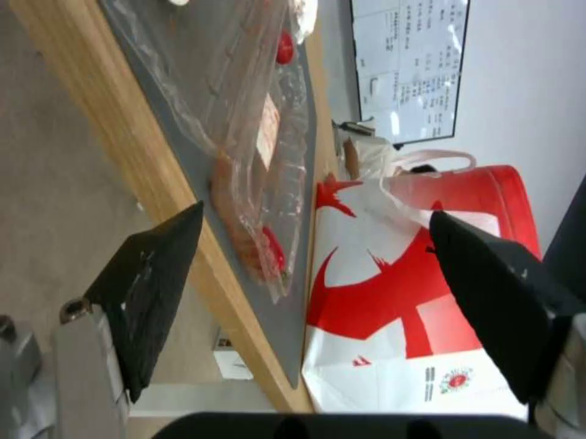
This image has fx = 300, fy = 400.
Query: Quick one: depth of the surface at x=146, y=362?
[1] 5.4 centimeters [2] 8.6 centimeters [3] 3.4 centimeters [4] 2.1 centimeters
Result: 2
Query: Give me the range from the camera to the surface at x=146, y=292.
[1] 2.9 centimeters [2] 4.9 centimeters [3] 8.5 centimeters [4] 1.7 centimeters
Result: 3
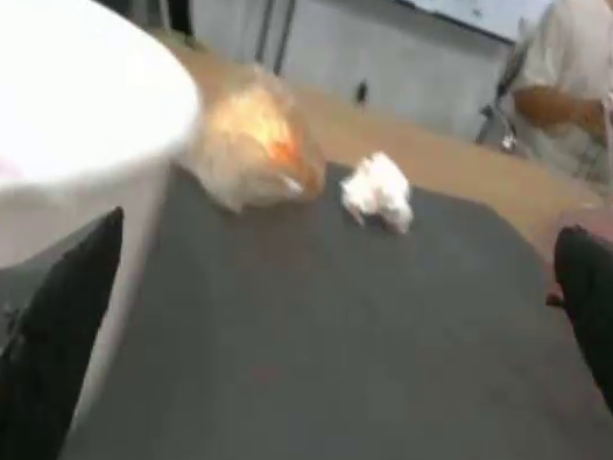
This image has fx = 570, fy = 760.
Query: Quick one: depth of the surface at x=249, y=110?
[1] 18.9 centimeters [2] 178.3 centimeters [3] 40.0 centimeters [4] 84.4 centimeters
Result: 3
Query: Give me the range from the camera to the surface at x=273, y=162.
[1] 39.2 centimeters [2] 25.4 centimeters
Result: 1
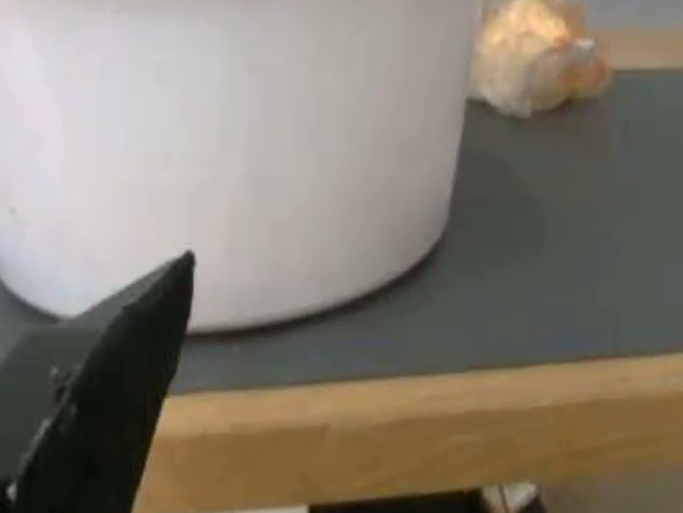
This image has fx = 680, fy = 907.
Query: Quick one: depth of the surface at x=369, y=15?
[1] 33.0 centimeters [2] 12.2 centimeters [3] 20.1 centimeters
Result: 3
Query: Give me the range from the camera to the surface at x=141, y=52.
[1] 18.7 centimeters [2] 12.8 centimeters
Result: 1
